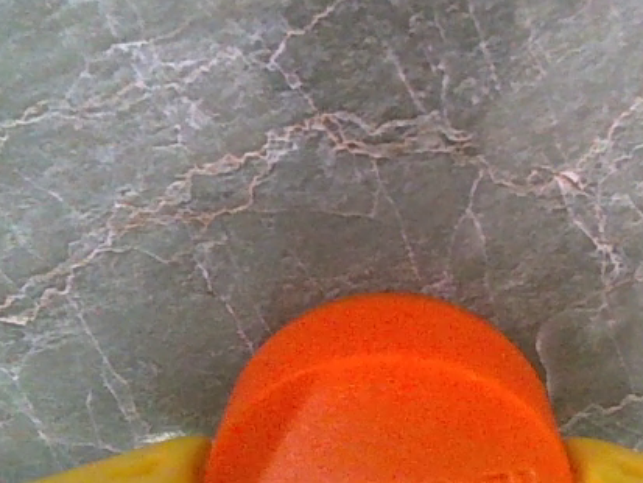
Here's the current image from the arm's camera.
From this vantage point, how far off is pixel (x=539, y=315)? about 8.9 centimetres
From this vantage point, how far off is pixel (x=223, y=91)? about 8.3 centimetres
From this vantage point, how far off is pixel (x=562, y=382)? about 9.2 centimetres
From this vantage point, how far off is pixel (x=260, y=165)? about 8.6 centimetres
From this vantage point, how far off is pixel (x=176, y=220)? about 9.0 centimetres
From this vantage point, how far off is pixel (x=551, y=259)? about 8.6 centimetres
